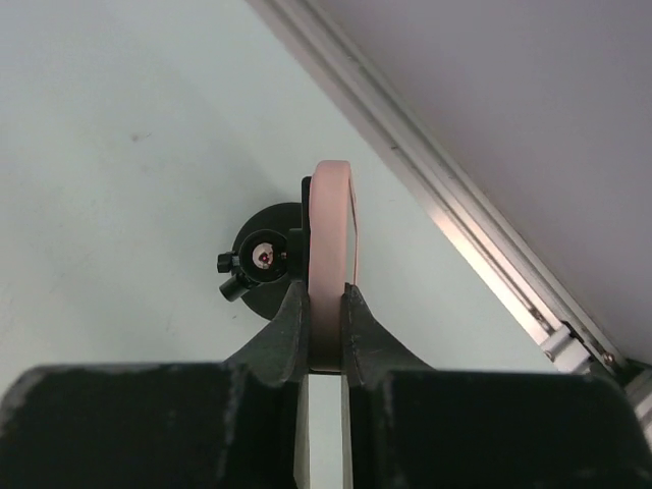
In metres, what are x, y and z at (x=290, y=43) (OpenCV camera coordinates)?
(-0.040, -0.207, 0.402)

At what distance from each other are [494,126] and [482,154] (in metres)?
0.04

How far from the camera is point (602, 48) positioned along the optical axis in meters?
0.22

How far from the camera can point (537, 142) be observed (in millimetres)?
308

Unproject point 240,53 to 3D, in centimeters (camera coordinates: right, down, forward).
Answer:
(-8.9, -19.1, 39.2)

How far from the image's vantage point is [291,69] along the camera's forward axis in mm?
392

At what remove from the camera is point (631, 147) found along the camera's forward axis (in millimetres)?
245

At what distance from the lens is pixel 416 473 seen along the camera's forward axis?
1.16 inches

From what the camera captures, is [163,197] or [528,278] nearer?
[163,197]

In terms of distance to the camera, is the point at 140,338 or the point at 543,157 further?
the point at 140,338

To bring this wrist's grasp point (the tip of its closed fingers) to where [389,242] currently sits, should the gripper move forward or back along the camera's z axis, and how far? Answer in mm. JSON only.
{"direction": "forward", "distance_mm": 231}

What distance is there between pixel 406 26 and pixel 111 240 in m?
0.33

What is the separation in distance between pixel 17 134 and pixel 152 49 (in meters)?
0.15

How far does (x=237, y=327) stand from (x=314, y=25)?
0.32 meters

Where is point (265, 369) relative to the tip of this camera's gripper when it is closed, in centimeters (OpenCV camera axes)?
(-1.1, 0.6, -7.6)

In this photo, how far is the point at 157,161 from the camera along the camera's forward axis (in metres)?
0.38

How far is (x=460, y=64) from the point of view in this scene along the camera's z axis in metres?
0.32

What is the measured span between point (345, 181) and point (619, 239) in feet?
0.92

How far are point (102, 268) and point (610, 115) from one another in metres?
0.42

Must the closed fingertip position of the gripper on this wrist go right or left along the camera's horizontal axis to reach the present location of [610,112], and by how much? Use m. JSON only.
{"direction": "right", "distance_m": 0.171}

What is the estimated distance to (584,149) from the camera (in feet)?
0.90

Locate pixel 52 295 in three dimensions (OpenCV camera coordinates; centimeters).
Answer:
(-26.0, 4.6, 36.8)

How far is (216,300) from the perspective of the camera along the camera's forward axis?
37.2 centimetres

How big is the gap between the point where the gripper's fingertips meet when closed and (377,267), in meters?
0.23
